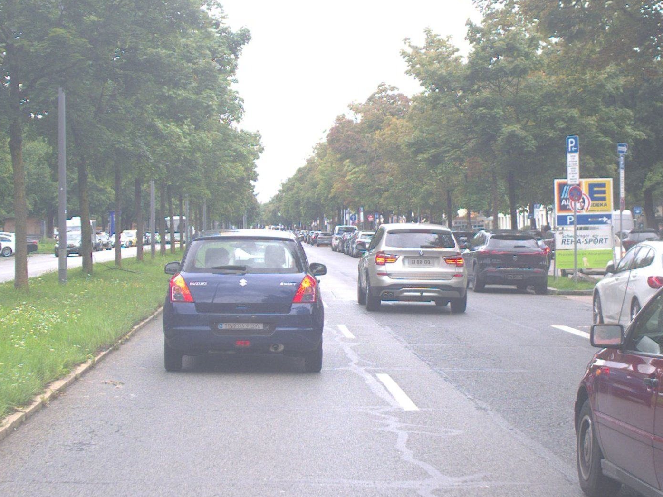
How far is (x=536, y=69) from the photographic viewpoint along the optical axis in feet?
161

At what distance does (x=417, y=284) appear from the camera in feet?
95.3

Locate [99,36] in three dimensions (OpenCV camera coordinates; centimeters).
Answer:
(-438, -397, 3062)

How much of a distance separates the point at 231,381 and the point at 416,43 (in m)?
37.8

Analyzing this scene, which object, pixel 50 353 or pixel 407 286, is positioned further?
pixel 407 286

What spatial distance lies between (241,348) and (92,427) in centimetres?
379

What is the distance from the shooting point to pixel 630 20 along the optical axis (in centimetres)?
3238

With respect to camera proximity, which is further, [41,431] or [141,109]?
[141,109]

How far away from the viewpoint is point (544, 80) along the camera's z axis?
5363 cm

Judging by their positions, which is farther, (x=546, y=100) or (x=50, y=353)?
(x=546, y=100)

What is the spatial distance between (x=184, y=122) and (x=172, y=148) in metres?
4.10

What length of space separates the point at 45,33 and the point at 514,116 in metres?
24.3

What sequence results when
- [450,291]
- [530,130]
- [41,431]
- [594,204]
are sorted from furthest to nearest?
[530,130], [594,204], [450,291], [41,431]

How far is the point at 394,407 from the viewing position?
1375 cm

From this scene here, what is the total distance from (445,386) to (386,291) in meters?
13.7

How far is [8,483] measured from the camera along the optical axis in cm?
955

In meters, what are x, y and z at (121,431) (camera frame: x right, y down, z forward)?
(-1.54, 1.34, 11.94)

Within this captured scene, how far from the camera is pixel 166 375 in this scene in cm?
1644

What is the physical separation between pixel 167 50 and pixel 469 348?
39.9 feet

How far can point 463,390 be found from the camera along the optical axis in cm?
1547

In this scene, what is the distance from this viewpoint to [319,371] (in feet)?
53.7

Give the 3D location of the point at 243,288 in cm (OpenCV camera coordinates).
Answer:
(-88, 39, 1607)

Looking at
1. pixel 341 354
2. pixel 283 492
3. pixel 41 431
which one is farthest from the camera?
pixel 341 354
